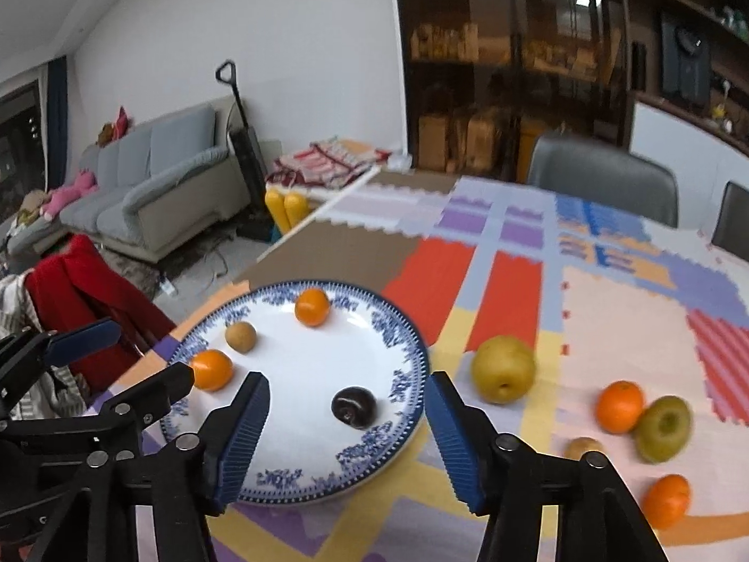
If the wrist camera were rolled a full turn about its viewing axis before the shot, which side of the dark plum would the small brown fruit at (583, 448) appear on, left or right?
Right
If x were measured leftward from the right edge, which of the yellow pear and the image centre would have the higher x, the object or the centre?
The centre
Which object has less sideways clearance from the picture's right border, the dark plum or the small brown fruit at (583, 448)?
The small brown fruit
